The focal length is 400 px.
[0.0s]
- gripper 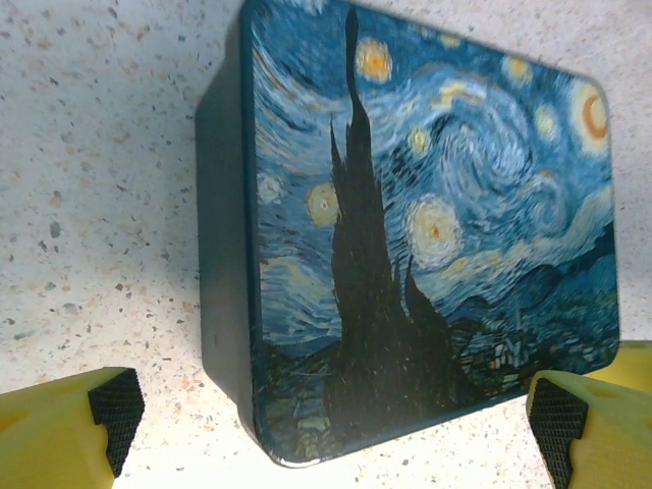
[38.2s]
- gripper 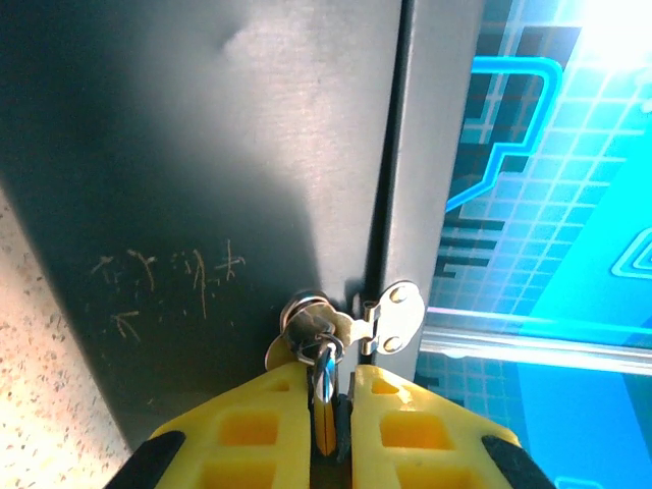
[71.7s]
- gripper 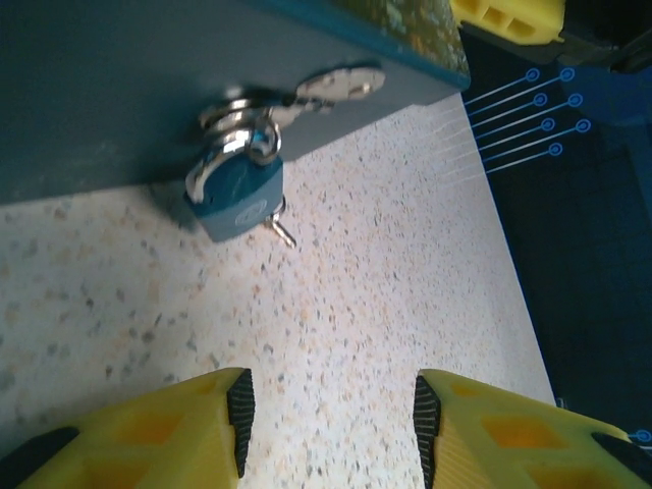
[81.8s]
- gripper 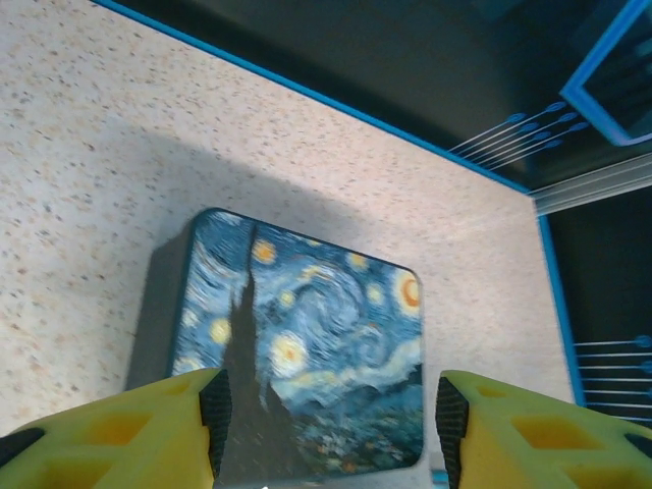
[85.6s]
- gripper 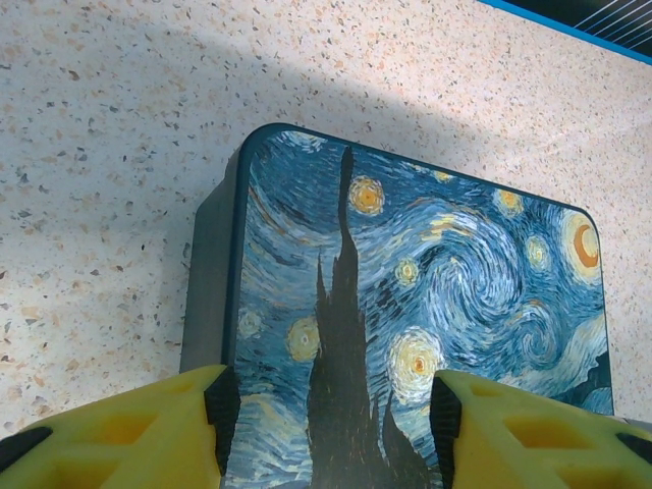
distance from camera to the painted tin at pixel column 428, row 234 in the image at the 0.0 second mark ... 124 mm
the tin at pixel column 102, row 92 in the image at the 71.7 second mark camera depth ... 52 mm
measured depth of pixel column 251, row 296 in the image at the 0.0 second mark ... 96 mm
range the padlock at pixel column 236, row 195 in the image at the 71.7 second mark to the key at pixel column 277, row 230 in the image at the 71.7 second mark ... 55 mm
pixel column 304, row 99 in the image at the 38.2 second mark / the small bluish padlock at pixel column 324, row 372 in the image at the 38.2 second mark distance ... 53 mm
